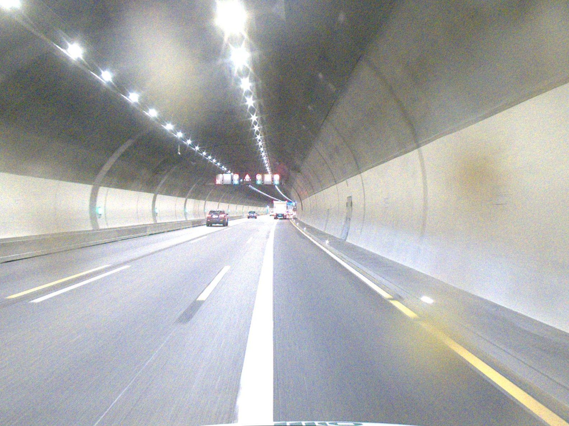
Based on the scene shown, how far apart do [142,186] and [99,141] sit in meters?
18.3

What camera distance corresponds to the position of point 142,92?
104ft

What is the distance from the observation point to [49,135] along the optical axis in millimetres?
29084

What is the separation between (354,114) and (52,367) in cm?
1573

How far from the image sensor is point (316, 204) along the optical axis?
5424 cm

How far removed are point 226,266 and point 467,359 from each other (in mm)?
10136

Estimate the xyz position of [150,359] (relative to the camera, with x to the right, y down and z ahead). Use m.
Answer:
(-1.41, 1.47, 6.06)

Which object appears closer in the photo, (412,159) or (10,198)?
(412,159)

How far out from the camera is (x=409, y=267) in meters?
14.4

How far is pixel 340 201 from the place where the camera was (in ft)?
111

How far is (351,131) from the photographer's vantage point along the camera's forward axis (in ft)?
72.6

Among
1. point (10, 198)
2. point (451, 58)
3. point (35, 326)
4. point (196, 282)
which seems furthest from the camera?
point (10, 198)

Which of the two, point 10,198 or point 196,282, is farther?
point 10,198

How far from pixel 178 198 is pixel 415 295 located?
2619 inches

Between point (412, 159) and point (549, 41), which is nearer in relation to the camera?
point (549, 41)

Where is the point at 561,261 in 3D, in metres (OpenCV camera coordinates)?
(3.67, 0.62, 7.60)

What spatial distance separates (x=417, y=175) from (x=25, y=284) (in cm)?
998

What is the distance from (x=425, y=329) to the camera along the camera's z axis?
7564 millimetres

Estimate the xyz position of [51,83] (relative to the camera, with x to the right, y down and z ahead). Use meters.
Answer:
(-9.89, -5.22, 24.34)

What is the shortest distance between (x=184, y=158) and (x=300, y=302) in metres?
52.1

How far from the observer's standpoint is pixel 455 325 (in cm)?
765

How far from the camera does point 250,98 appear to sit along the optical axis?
32947 mm

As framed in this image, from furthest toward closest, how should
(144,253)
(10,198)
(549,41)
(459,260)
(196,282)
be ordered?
(10,198)
(144,253)
(196,282)
(459,260)
(549,41)
